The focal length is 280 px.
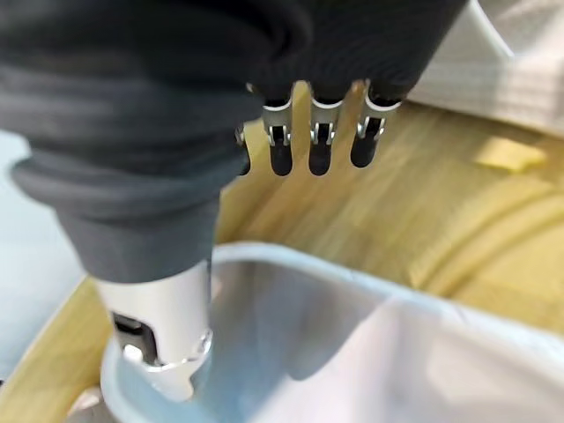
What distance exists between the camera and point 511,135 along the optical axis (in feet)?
0.467

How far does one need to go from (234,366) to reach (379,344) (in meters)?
0.082

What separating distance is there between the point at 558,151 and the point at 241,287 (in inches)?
6.93

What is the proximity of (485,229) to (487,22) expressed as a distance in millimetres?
107

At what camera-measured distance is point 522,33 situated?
0.452 ft

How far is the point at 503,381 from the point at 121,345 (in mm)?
140

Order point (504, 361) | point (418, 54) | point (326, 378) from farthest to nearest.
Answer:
1. point (326, 378)
2. point (504, 361)
3. point (418, 54)

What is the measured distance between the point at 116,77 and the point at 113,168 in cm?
1.5

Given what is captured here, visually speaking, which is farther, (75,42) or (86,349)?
(86,349)

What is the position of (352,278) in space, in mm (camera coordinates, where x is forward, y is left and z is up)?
(148, -43, -28)

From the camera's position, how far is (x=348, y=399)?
132 millimetres

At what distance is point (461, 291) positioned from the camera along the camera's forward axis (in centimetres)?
12.3

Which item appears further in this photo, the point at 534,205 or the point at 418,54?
the point at 534,205

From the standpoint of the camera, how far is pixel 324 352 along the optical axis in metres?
0.146

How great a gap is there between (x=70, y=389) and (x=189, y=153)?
21.6 cm

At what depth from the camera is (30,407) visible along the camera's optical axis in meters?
0.174

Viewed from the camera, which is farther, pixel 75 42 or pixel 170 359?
pixel 170 359

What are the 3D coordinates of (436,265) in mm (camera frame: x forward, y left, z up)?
(135, -81, -19)

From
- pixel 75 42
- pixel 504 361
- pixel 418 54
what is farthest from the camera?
pixel 504 361

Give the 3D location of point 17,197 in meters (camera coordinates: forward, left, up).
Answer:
(0.169, 0.162, 0.019)

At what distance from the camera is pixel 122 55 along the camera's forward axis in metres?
0.040

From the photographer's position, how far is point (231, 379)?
0.155m

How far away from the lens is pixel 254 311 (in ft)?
0.555
